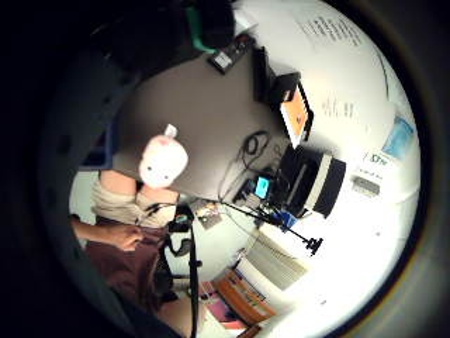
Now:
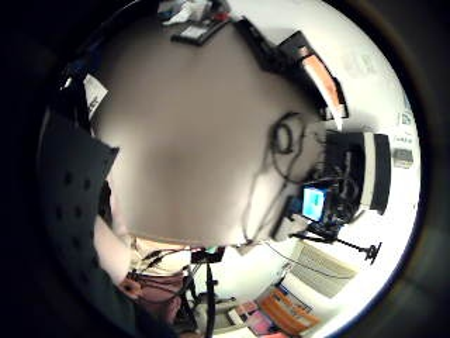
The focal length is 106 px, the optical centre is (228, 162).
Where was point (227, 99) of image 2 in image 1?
[227, 119]
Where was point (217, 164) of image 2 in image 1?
[214, 152]
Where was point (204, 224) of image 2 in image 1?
[200, 182]
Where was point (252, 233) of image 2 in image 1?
[223, 194]
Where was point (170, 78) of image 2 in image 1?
[202, 97]
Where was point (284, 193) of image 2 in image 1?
[245, 176]
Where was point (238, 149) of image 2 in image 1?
[226, 147]
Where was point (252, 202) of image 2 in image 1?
[226, 177]
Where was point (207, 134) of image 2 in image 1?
[213, 136]
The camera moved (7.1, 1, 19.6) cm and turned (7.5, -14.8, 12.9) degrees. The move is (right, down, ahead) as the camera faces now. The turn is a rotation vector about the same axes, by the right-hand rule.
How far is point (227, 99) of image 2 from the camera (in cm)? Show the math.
In image 1: (227, 119)
Lens distortion: too large to triangulate
Estimated depth ≈ 20.0 cm
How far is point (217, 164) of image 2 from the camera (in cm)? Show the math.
In image 1: (214, 152)
Lens distortion: small
Corrected for the turn = (214, 152) rotated by (-7.5, 14.8, -12.9) degrees = (241, 166)
Disparity in x = 241 - 217 = 24 px
Pixels from centre = 241 - 228 = 13 px
Depth = (focal length * move right - pixels from centre * move ahead) / disparity = (106 * 7.1 - 13 * 19.6) / 24 = (752.6 - 254.8) / 24 = 497.8 / 24 = 20.7 cm
